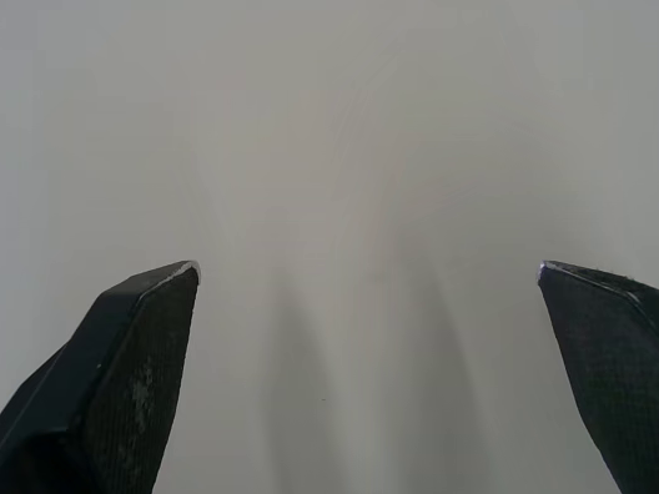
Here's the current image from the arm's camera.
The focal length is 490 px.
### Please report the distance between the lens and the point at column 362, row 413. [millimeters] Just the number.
136

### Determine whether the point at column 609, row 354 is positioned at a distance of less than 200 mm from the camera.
yes

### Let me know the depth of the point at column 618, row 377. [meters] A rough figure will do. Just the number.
0.07

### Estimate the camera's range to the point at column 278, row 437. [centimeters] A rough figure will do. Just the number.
14

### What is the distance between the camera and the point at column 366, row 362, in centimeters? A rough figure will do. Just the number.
14

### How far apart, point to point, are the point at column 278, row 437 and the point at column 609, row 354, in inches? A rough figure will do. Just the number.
4

